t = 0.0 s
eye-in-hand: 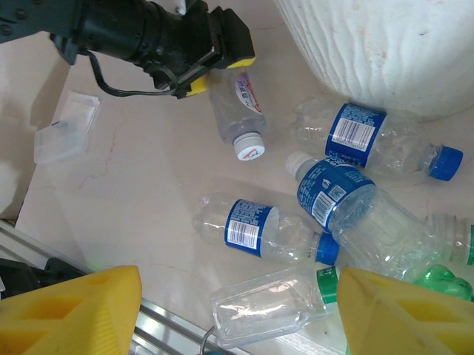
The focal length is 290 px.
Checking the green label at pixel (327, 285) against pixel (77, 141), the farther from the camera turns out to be pixel (77, 141).
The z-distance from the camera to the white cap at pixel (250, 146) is 12.7 inches.
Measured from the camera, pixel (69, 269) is 18.2 inches away.
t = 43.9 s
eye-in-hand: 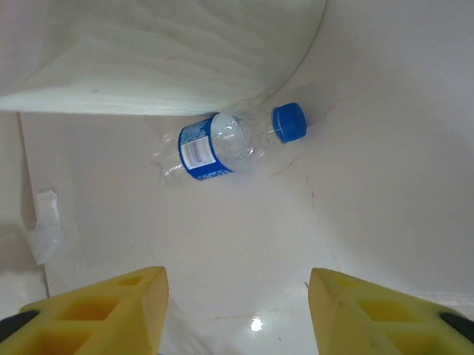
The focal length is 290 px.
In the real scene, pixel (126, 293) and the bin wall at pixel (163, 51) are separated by 4.8 inches, point to point.
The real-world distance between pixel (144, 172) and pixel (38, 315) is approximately 13.8 inches.
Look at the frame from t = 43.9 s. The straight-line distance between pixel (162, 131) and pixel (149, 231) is 5.5 inches.
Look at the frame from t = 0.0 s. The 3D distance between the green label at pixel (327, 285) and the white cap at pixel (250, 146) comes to 6.3 inches.
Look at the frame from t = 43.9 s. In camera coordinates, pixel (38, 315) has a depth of 2.4 inches.
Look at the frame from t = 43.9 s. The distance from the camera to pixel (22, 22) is 3.7 inches.
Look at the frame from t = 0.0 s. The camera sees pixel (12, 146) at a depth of 23.7 inches.
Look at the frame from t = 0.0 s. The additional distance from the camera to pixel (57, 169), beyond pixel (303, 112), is 9.6 inches.
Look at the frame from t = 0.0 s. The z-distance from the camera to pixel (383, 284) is 3.1 inches.
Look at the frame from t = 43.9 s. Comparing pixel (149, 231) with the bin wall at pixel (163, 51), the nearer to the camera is the bin wall at pixel (163, 51).
